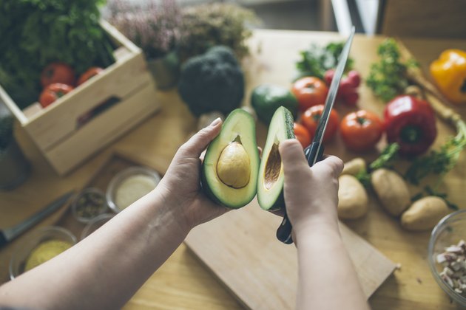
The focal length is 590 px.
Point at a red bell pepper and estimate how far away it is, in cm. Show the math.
Location: (410, 125)
Endpoints: (399, 96), (421, 153)
Span in the image = √((421 - 399)² + (153 - 96)²) = 61 px
True span ≈ 8.8 cm
Depth = focal length · true span / span in the image = 590 · 8.8 / 61 = 85.1 cm
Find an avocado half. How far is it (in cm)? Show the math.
Location: (274, 162)
Endpoints: (267, 209), (282, 106)
Span in the image = √((282 - 267)² + (209 - 106)²) = 104 px
True span ≈ 11.8 cm
Depth = focal length · true span / span in the image = 590 · 11.8 / 104 = 66.9 cm
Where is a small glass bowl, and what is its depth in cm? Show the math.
Location: (33, 243)
Endpoints: (9, 267), (63, 228)
Span in the image = √((63 - 9)² + (267 - 228)²) = 67 px
True span ≈ 9.2 cm
Depth = focal length · true span / span in the image = 590 · 9.2 / 67 = 81.0 cm
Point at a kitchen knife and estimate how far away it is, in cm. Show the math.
Location: (316, 142)
Endpoints: (282, 241), (353, 26)
Span in the image = √((353 - 282)² + (241 - 26)²) = 226 px
True span ≈ 25.7 cm
Depth = focal length · true span / span in the image = 590 · 25.7 / 226 = 67.1 cm
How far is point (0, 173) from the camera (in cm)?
85.2
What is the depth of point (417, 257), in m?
0.774
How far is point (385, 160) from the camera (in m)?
0.809
